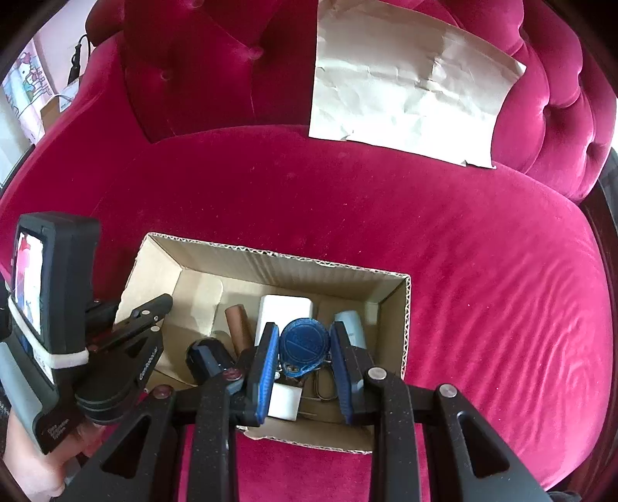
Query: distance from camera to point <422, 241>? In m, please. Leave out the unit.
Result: 0.228
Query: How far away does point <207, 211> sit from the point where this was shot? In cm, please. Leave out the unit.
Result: 25.9
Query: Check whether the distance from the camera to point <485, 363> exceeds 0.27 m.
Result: No.
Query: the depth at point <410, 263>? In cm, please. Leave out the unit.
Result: 21.9
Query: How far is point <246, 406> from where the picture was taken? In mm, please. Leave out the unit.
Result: 64
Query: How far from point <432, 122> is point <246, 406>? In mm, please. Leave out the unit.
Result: 394
